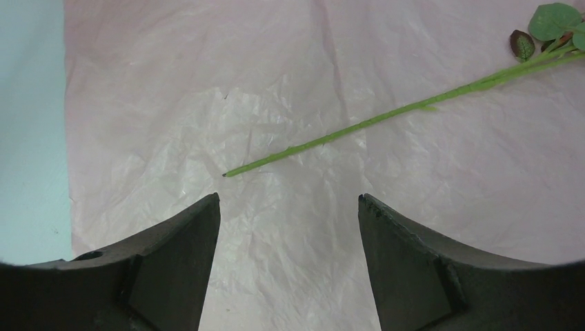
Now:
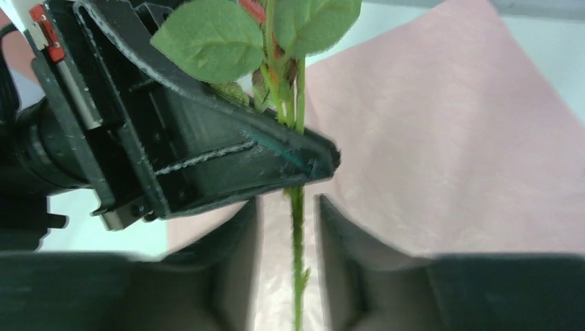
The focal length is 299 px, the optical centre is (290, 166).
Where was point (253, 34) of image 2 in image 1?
moved
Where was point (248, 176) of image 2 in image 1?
moved
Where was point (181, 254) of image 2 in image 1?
on the gripper
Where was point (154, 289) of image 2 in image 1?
on the gripper
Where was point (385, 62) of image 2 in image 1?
out of view
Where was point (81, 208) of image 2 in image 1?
out of view
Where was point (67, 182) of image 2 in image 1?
out of view
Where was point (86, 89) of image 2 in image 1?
out of view
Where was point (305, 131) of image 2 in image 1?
moved
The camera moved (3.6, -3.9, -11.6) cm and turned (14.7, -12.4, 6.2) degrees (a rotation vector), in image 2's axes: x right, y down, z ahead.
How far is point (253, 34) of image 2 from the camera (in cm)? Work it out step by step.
Same point in image 1: it moved, so can't triangulate
Estimated depth ≈ 11.0 cm
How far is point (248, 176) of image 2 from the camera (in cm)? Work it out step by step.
Same point in image 1: it moved, so can't triangulate
Estimated depth ≈ 13.7 cm
